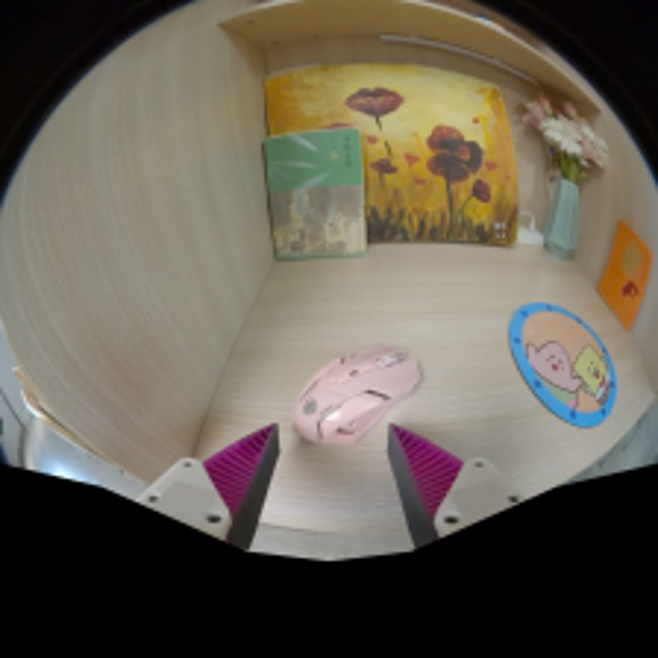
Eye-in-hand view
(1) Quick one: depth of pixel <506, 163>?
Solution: 33.2 centimeters.
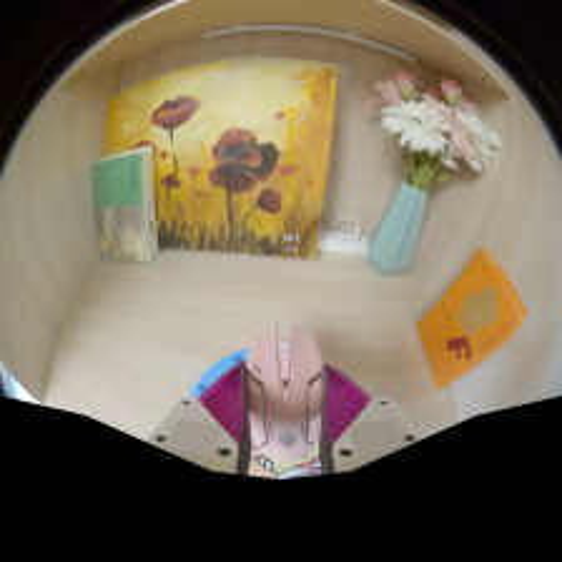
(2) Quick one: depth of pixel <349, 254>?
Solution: 47.5 centimeters.
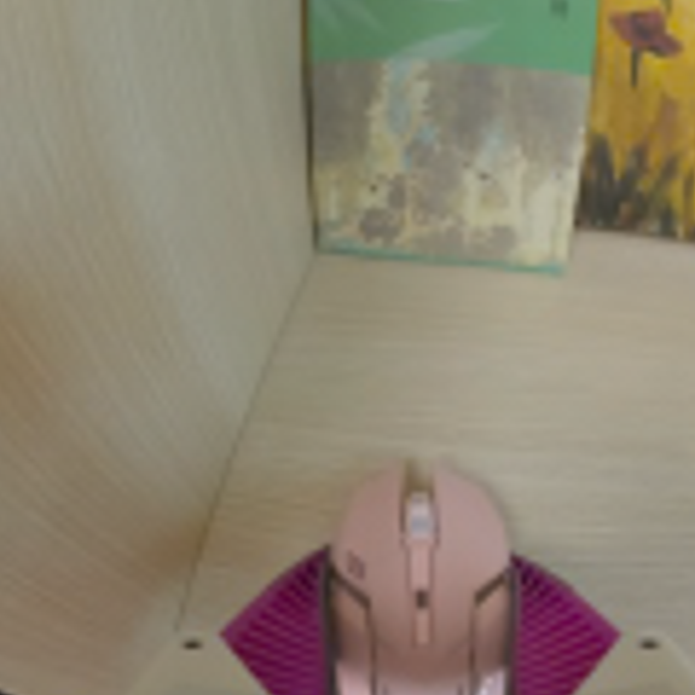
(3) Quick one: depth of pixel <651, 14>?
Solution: 22.2 centimeters.
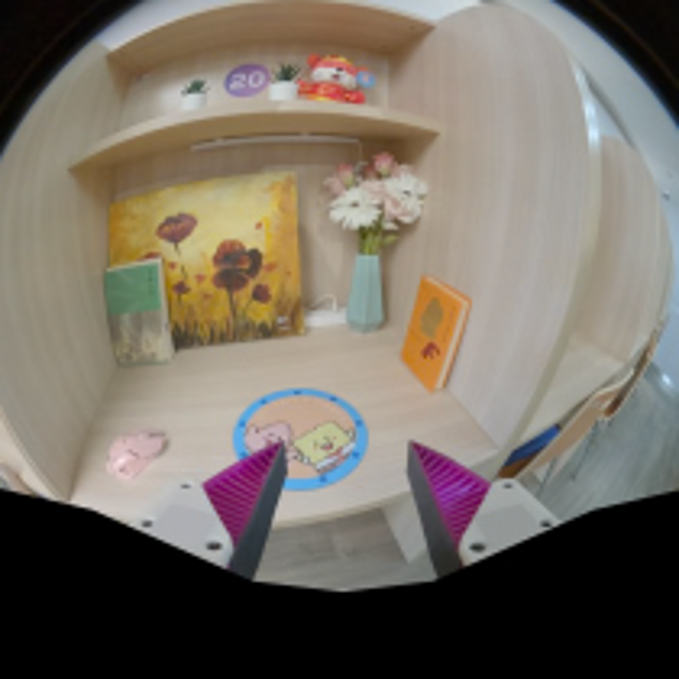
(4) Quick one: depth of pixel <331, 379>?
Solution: 56.0 centimeters.
